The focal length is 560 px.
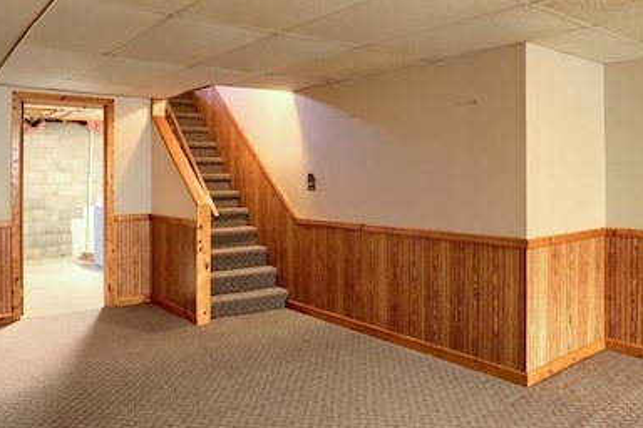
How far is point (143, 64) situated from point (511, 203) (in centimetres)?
285

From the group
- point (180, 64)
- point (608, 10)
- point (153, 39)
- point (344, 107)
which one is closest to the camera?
point (608, 10)

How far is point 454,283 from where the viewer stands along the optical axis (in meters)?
4.00

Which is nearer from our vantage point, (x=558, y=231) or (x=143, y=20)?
(x=143, y=20)

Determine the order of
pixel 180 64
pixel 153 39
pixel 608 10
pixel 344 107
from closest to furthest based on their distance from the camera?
1. pixel 608 10
2. pixel 153 39
3. pixel 180 64
4. pixel 344 107

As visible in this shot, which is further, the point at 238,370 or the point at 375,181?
the point at 375,181

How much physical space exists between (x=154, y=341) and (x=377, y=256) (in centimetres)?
194

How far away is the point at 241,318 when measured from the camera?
5.36 meters

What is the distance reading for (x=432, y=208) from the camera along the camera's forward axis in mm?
4155

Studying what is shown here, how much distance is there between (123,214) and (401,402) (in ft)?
13.0

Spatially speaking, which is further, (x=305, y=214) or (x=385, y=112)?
(x=305, y=214)

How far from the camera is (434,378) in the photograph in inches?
146

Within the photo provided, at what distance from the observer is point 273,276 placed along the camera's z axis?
590 cm

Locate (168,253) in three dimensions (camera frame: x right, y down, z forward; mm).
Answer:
(-1550, 393, 5875)

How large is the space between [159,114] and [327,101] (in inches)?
82.3

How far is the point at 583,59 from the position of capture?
3875mm

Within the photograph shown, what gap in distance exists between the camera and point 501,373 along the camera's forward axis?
3647 mm

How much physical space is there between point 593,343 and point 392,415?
186cm

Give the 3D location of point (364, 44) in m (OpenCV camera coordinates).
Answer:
(0.28, -1.11, 3.56)

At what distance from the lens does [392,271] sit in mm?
4532

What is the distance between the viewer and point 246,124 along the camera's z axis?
21.5 feet

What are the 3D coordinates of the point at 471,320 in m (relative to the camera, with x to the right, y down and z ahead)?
(1.06, 0.75, 3.90)

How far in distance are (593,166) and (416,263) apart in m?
1.53
